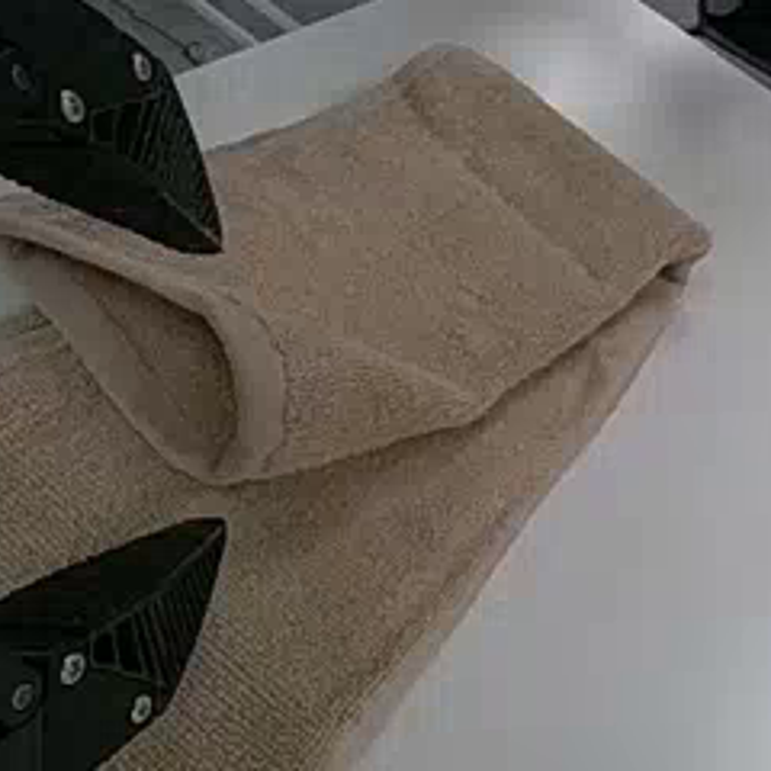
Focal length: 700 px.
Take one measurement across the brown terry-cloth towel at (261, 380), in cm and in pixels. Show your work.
Real size ≈ 21.3 cm
Endpoints: (21, 200), (496, 557)
Apparent size = sqrt((496 - 21)^2 + (557 - 200)^2) = 594 px
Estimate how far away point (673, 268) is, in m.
0.364
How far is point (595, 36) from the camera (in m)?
0.532
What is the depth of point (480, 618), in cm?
23.1
